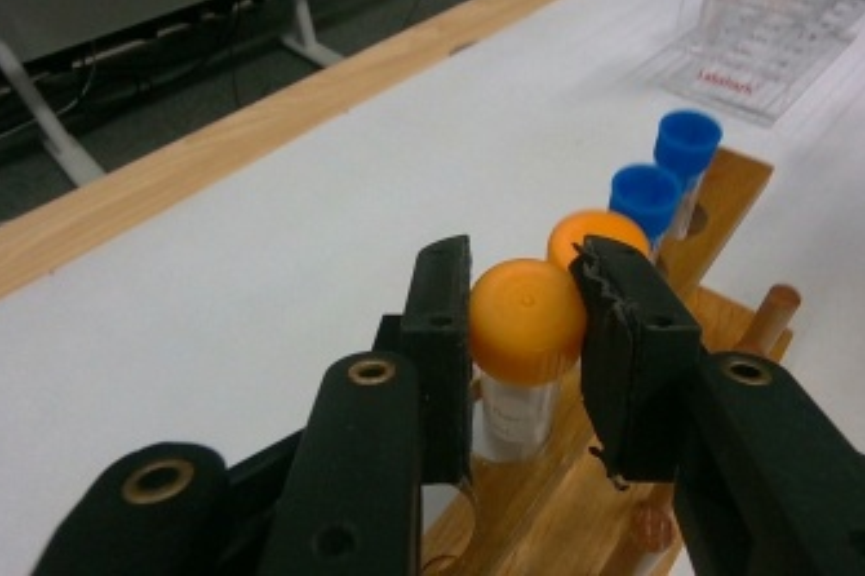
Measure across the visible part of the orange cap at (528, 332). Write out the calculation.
True size ≈ 2.1 cm
Edge pixels: (528, 259), (528, 386)
Size in the image = 386 - 259 = 127 px
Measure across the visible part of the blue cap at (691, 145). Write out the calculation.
True size ≈ 1.6 cm
Edge pixels: (659, 129), (712, 156)
Size in the image = √((712 - 659)² + (156 - 129)²) = 59 px
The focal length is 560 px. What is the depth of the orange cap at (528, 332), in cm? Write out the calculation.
Depth = focal length × true size / size in the image = 560 × 2.1 / 127 = 9.3 cm
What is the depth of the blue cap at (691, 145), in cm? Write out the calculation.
Depth = focal length × true size / size in the image = 560 × 1.6 / 59 = 15.2 cm
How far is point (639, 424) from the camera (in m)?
0.071
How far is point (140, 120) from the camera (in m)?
1.546
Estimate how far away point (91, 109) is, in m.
1.588
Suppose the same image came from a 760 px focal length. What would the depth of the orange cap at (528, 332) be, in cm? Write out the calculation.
Depth = focal length × true size / size in the image = 760 × 2.1 / 127 = 12.6 cm
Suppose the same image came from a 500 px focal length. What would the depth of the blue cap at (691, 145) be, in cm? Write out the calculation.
Depth = focal length × true size / size in the image = 500 × 1.6 / 59 = 13.6 cm
